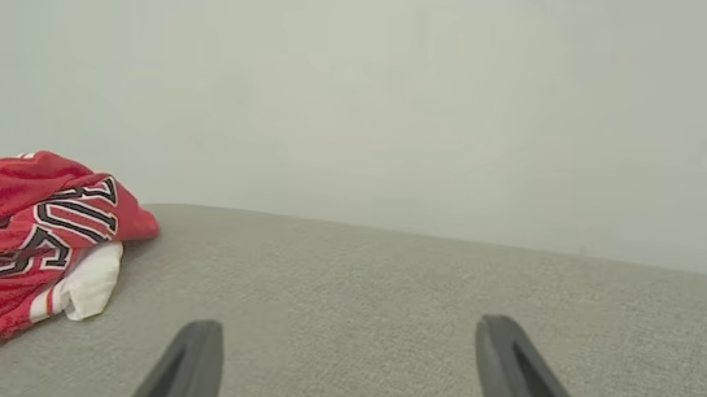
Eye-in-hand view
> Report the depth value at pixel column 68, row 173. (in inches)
18.5 in
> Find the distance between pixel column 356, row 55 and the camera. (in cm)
63.4 cm
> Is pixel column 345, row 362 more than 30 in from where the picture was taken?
nope
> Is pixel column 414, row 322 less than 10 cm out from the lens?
nope
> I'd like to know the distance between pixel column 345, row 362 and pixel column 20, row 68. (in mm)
813 mm
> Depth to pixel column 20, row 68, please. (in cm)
92.8 cm
